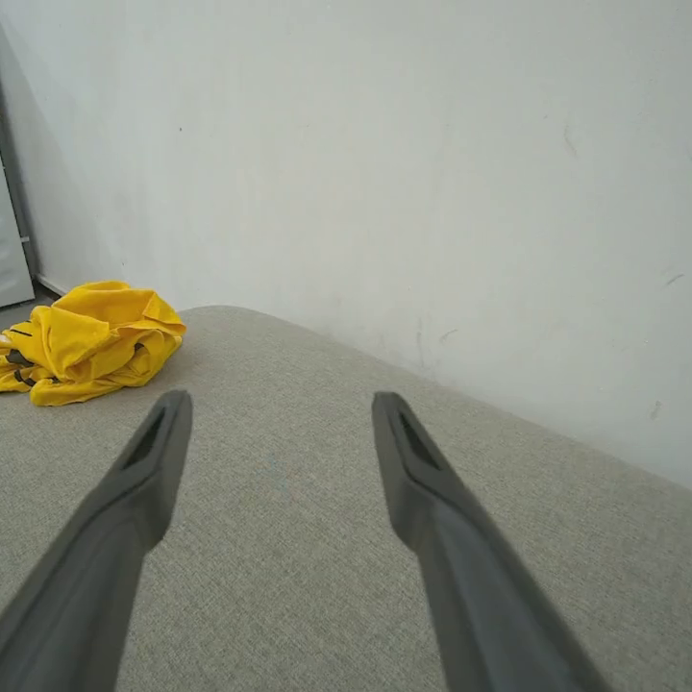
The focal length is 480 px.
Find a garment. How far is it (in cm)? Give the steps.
Position in the image: (96, 342)
Edge pixels: (66, 295), (94, 397)
Apparent size = sqrt((94 - 66)^2 + (397 - 295)^2) = 106 px
Actual size: about 9.3 cm
Distance from the camera = focal length * actual size / apparent size = 480 * 9.3 / 106 = 42.1 cm
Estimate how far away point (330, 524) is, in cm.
29.1
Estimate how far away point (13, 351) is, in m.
0.45
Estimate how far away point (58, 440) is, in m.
0.37
